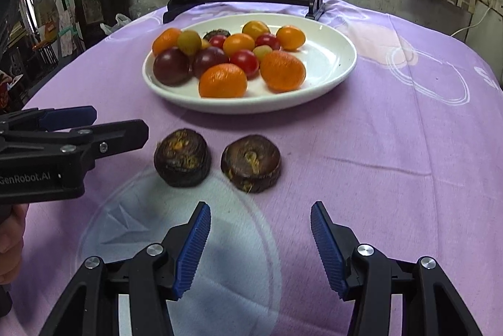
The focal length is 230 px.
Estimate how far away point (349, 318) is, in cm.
9.5
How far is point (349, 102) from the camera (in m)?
0.215
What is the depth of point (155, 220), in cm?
14.2
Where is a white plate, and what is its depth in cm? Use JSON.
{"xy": [328, 54], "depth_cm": 26.3}
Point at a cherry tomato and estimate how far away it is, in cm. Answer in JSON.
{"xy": [216, 41], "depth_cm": 26.0}
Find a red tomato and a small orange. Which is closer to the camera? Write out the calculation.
Red tomato: at (265, 39), depth ≈ 25.0 cm
Small orange: at (224, 81), depth ≈ 17.7 cm
Depths: 17.7 < 25.0
Answer: small orange
